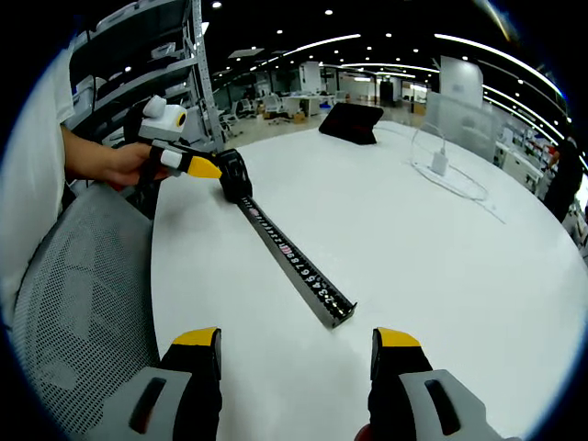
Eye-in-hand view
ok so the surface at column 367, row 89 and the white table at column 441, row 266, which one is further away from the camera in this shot the surface at column 367, row 89
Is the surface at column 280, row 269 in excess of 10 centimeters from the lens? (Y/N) Y
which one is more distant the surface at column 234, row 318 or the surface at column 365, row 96 the surface at column 365, row 96
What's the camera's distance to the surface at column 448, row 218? 24.3 centimeters
